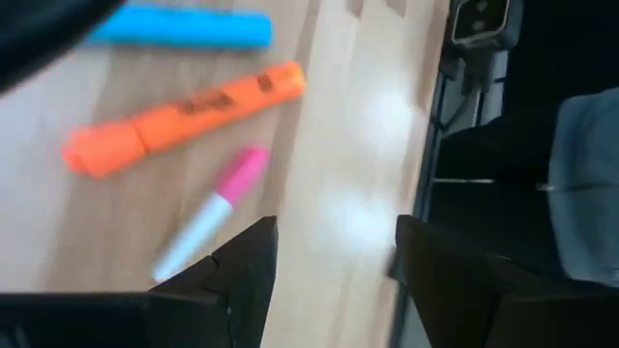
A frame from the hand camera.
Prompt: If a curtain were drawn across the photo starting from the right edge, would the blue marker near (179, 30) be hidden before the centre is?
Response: No.

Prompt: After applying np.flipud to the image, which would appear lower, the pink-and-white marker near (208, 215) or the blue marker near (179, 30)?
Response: The blue marker.

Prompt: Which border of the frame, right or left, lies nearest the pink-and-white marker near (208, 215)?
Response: Left.

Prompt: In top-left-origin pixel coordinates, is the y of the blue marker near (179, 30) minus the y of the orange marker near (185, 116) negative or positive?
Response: Negative.

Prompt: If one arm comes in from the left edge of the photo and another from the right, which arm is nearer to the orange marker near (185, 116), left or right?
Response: Left.

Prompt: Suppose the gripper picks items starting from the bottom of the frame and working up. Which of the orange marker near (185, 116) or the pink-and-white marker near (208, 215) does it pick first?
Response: The pink-and-white marker.

